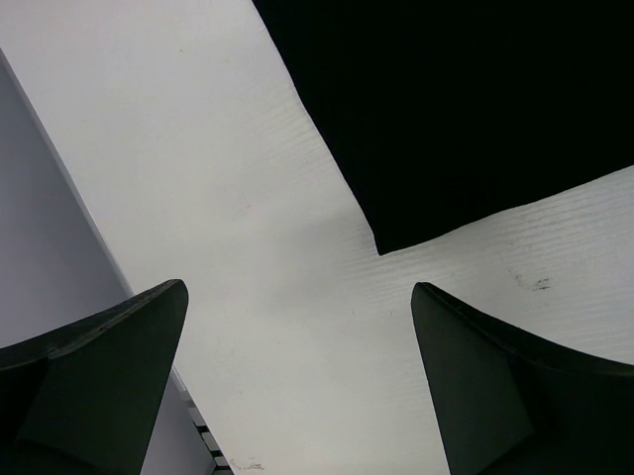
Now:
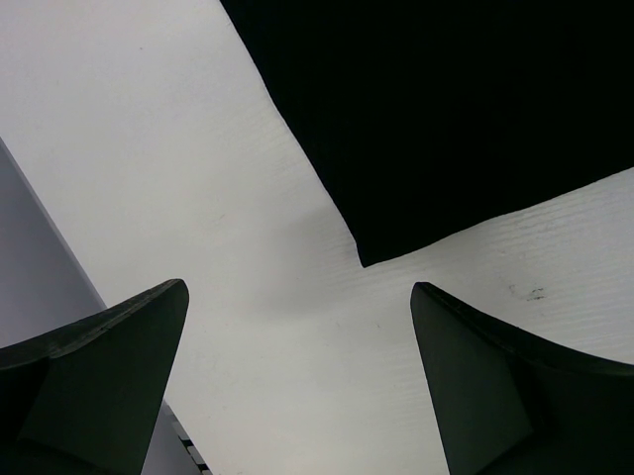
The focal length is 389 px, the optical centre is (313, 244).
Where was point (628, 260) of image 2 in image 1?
[629, 253]
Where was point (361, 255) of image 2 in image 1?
[377, 245]
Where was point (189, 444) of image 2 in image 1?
[204, 430]
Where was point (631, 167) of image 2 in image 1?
[631, 165]
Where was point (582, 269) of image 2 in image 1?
[586, 261]
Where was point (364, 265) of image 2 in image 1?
[380, 253]
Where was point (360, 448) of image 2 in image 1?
[369, 434]
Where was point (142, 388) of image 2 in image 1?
on the gripper
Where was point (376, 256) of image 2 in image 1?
[392, 245]
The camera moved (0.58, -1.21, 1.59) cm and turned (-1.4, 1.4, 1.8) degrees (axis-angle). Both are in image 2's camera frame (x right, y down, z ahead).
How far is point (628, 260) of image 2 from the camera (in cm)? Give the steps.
Match in image 1: (629, 253)
Lens distortion: small
With the camera's turn undone = (629, 253) rotated by (1.4, -1.4, -1.8) degrees = (614, 234)
Shift in y = 234 - 260 = -26 px
Pixels from centre = 234 - 244 = -10 px
Depth = (focal length * move down - pixels from centre * move ahead) / shift = (389 * (-1.21) - (-10) * 1.59) / (-26) = (-470.69 - (-15.9)) / (-26) = -454.79 / (-26) = 17.5 cm
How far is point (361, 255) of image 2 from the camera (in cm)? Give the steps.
Match in image 1: (377, 245)
Lens distortion: small
With the camera's turn undone = (377, 245) rotated by (1.4, -1.4, -1.8) degrees = (367, 234)
Shift in y = 234 - 255 = -21 px
Pixels from centre = 234 - 244 = -10 px
Depth = (focal length * move down - pixels from centre * move ahead) / shift = (389 * (-1.21) - (-10) * 1.59) / (-21) = (-470.69 - (-15.9)) / (-21) = -454.79 / (-21) = 21.7 cm
